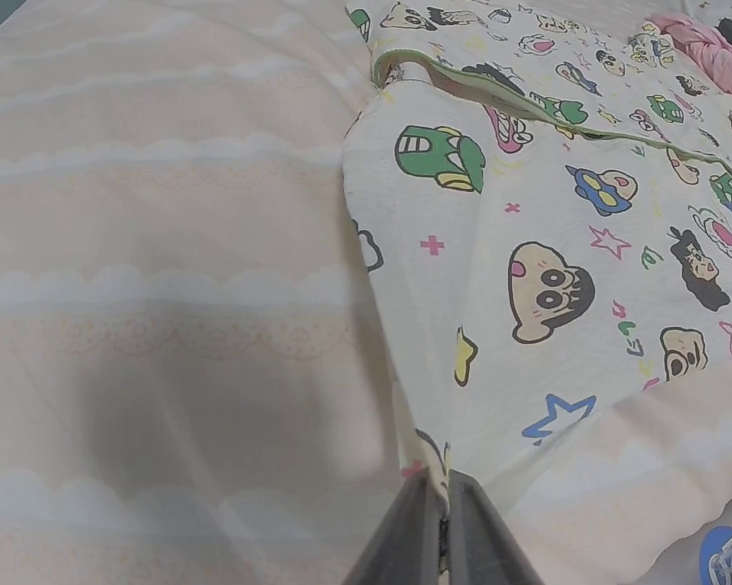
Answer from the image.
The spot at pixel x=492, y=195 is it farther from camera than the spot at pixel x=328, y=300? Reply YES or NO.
YES.
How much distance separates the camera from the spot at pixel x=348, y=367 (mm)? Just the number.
118
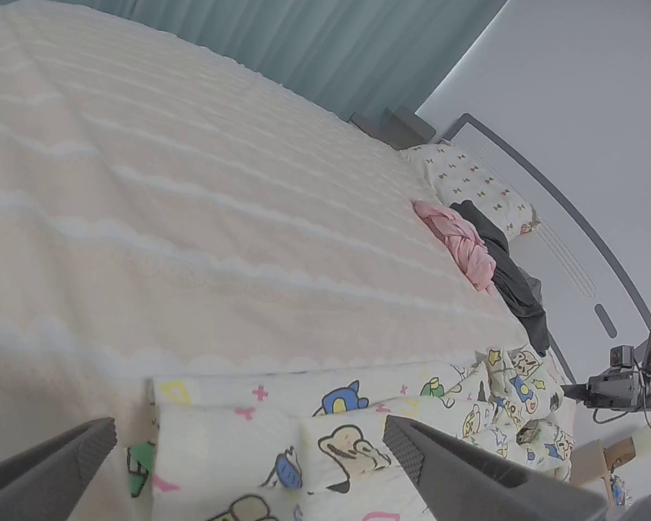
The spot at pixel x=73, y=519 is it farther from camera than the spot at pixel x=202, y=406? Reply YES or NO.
NO.
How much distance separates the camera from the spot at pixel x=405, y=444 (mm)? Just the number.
86
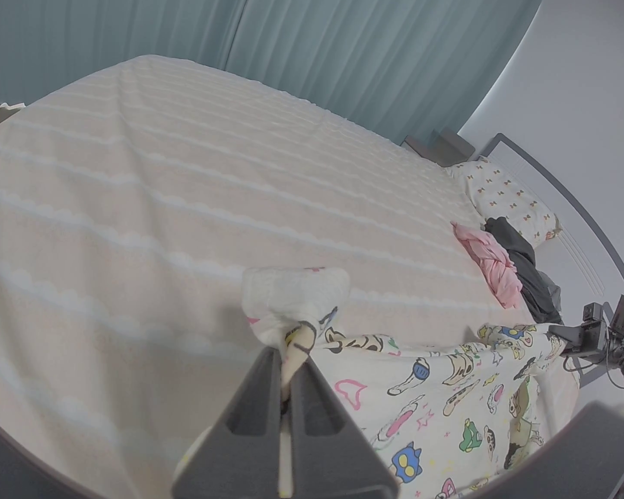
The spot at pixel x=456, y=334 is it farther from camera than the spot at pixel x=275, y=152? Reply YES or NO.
NO.
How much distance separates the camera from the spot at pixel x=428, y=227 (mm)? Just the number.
526
